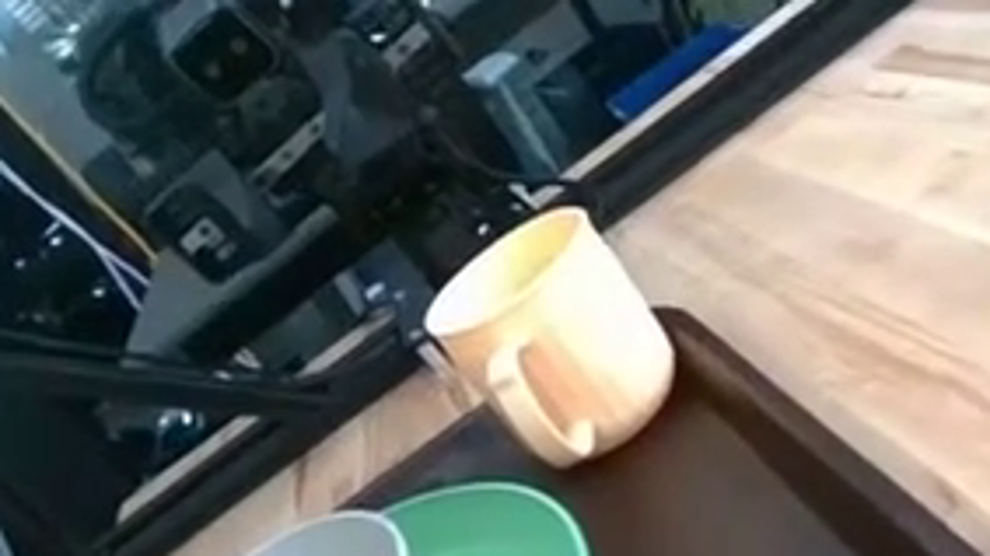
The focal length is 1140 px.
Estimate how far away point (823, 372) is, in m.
0.461
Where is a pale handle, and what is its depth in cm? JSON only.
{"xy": [554, 438], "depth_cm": 46.3}
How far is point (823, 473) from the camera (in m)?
0.381
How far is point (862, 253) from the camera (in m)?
0.518
